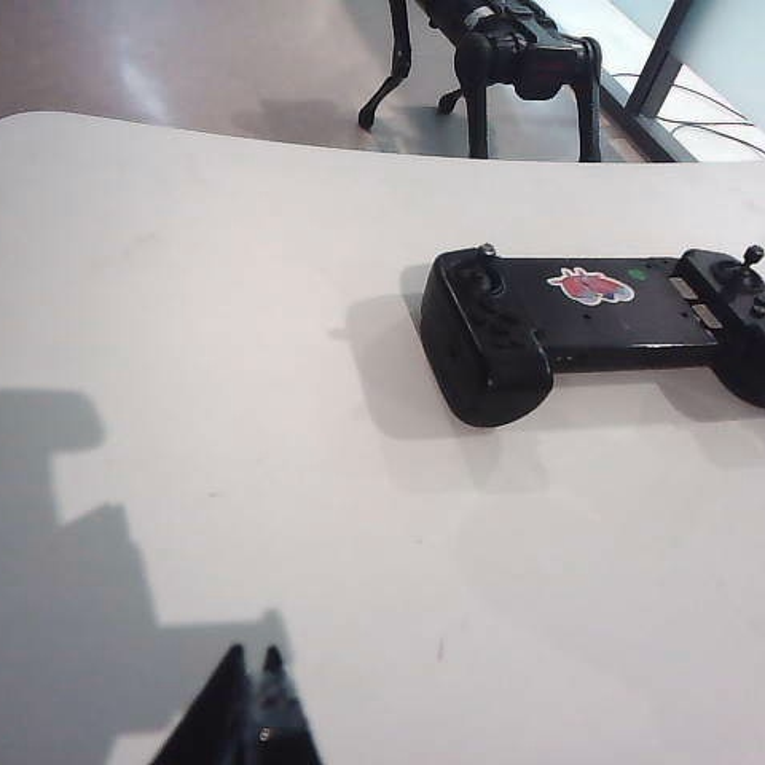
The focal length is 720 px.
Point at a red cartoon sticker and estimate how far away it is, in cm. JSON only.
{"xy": [592, 287], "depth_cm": 41.8}
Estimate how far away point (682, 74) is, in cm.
222.2
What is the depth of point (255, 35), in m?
2.35
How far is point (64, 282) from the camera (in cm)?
38.7
